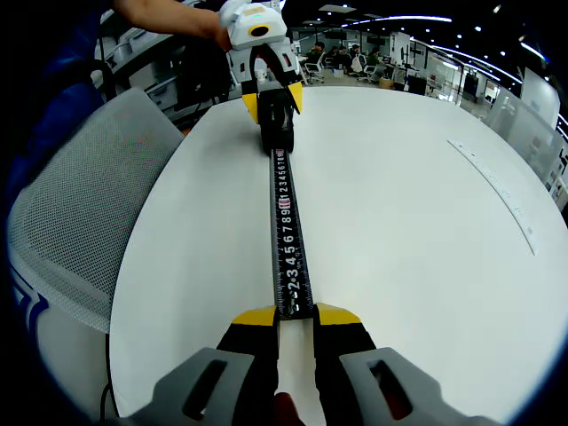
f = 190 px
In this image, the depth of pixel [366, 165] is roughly 22.8 centimetres.
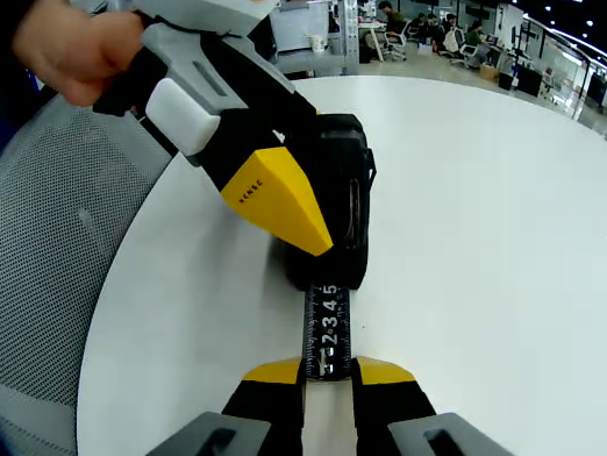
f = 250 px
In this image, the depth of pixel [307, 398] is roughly 10.9 centimetres.
